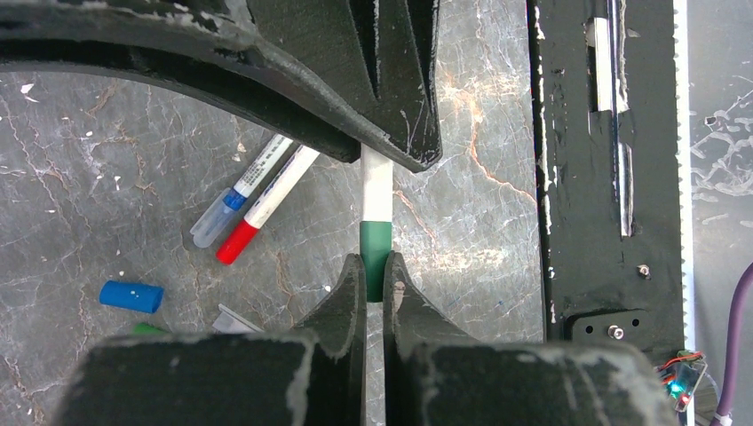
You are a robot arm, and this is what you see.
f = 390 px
Prompt: Relative to where the hand is now, is the blue cap at [134, 296] left or right?
[A] left [B] right
Response: [A]

Prompt: Still short of the blue cap at [134, 296] after the jaws advance 1.8 cm straight ahead?
[A] Yes [B] No
Response: [A]

